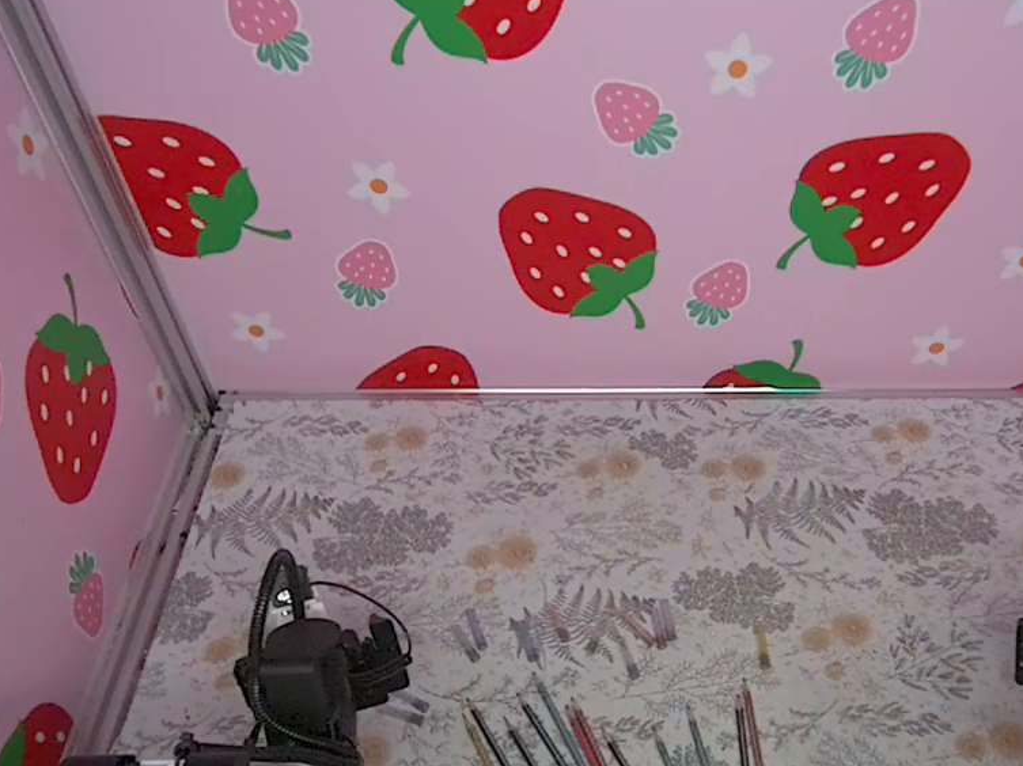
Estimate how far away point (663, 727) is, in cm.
96.2
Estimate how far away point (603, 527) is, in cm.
111.6
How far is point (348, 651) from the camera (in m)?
0.864
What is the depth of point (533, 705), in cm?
97.4
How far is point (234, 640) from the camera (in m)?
1.021
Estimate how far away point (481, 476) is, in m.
1.165
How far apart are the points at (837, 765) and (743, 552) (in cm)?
26.0
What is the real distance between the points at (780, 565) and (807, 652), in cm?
10.7
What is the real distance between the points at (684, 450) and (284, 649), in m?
0.576
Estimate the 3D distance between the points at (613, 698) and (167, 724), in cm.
43.3
